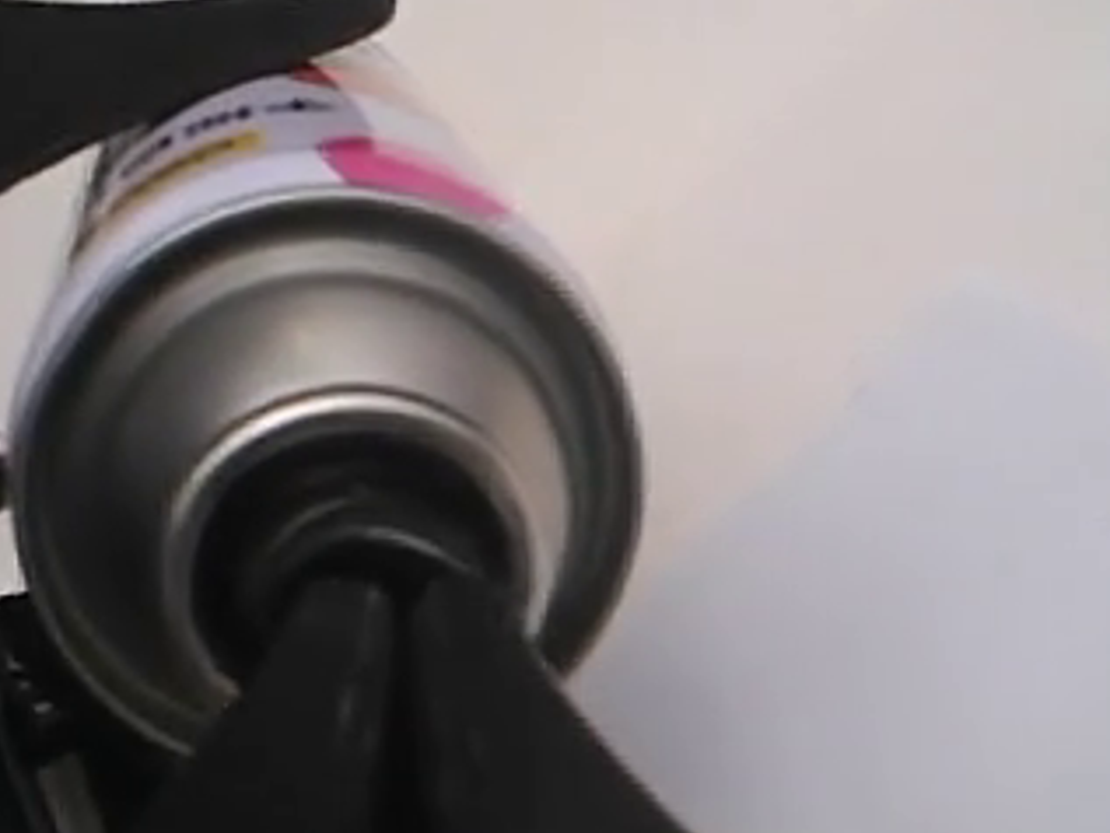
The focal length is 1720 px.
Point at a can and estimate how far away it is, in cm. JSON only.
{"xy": [313, 355], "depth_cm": 14.5}
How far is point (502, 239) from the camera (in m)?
0.152
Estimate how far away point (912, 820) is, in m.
0.281
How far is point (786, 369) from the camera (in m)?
0.362
